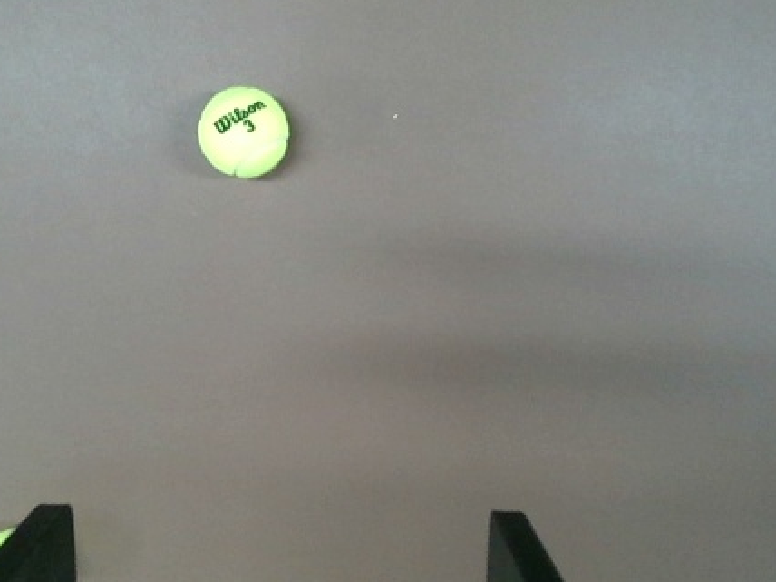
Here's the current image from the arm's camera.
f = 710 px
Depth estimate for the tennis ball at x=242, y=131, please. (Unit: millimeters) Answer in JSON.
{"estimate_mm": 513}

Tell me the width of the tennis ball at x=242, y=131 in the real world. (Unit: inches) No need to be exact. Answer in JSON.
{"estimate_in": 3}

